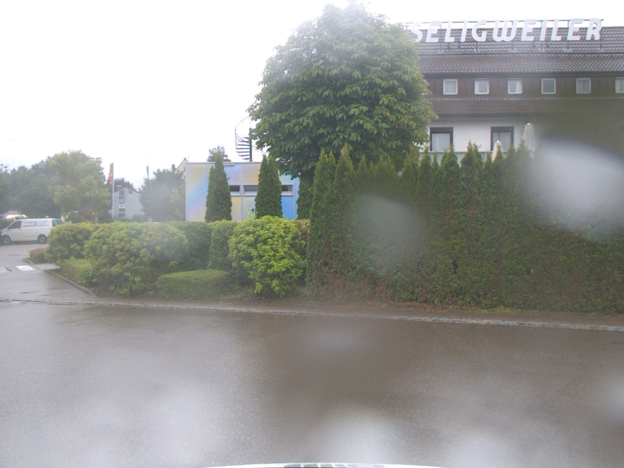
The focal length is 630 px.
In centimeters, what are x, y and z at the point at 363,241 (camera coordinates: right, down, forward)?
(104, 14, 1270)

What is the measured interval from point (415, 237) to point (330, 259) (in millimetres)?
1777

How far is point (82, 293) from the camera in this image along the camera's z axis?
15456mm

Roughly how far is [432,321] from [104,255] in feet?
26.2

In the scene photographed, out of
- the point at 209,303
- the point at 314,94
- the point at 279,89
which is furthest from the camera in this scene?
the point at 279,89

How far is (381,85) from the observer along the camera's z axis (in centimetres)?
1667

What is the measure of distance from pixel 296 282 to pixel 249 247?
2.13 meters

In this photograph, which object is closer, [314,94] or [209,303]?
[209,303]

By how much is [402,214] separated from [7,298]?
934 centimetres

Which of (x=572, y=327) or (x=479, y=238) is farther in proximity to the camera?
(x=479, y=238)

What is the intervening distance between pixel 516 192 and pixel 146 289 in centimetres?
848

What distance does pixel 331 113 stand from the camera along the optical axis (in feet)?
54.1

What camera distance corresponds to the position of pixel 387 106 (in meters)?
17.8

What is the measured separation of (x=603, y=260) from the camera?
1116 cm

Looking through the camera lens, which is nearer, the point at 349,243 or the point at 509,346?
the point at 509,346

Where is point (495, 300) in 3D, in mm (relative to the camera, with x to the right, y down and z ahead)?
(3416, 1188, 11827)

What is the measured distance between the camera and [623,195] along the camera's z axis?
36.3ft

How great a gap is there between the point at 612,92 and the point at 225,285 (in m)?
27.3

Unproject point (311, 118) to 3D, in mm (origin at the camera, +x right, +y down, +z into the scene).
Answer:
(-21, -2926, 16723)

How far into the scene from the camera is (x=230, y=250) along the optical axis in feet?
50.1

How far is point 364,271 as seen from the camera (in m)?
12.7

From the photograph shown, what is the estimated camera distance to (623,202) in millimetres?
11071

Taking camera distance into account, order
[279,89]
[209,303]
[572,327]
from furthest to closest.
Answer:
[279,89]
[209,303]
[572,327]
